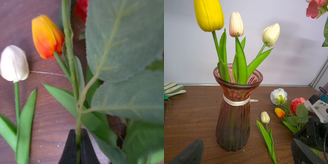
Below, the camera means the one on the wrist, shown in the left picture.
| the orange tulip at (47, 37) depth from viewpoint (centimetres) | 10.2 |
